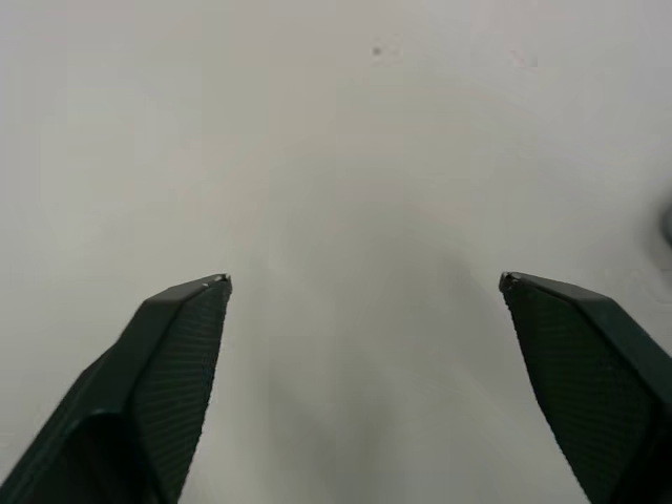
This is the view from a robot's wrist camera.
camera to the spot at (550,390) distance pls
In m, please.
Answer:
~0.081m.
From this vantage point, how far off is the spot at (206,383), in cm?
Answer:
~8.6cm.
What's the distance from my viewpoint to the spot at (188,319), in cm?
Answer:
~7.5cm.
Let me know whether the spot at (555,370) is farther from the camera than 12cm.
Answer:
No.
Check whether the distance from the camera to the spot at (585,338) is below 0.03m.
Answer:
No.
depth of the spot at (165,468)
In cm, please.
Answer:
~6.5cm.
